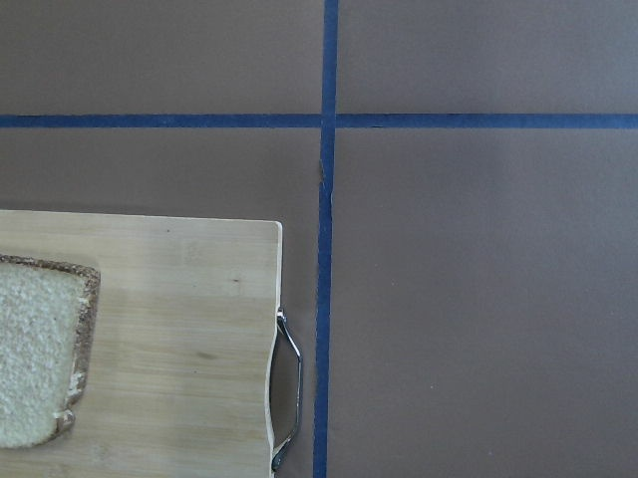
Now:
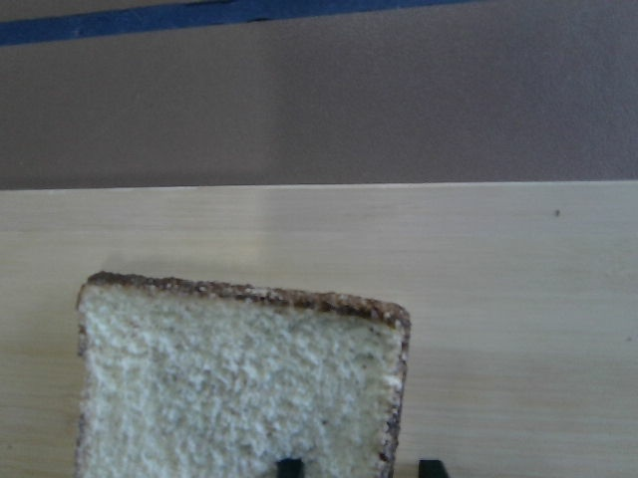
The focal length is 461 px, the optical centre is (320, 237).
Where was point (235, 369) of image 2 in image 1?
[17, 294]
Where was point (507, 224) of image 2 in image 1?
[148, 235]
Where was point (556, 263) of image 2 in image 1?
[166, 252]
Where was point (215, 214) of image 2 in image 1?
[21, 226]
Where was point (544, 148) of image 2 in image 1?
[175, 200]
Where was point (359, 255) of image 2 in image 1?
[84, 247]
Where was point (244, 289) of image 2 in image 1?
[29, 261]
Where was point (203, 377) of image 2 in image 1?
[3, 298]
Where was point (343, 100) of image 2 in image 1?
[87, 172]
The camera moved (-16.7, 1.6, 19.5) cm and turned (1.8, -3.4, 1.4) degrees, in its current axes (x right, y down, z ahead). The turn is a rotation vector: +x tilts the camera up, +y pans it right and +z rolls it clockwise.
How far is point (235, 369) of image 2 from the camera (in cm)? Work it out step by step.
Match in image 1: (17, 294)
Lens distortion: small
Without the rotation = (17, 294) rotated by (-1.8, 3.4, -1.4) degrees = (55, 313)
Shift in x = 55 − 235 = -180 px
Pixels from centre = 55 − 320 = -265 px
Depth = (focal length × move right − pixels from centre × move ahead) ÷ shift = (461 × (-16.7) − (-265) × 19.5) ÷ (-180) = (-7698.7 − (-5167.5)) ÷ (-180) = -2531.2 ÷ (-180) = 14.1 cm
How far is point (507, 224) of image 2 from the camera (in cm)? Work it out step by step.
Match in image 1: (148, 235)
Lens distortion: small
Without the rotation = (148, 235) rotated by (-1.8, 3.4, -1.4) degrees = (179, 253)
Shift in x = 179 − 507 = -328 px
Pixels from centre = 179 − 320 = -141 px
Depth = (focal length × move right − pixels from centre × move ahead) ÷ shift = (461 × (-16.7) − (-141) × 19.5) ÷ (-328) = (-7698.7 − (-2749.5)) ÷ (-328) = -4949.2 ÷ (-328) = 15.1 cm
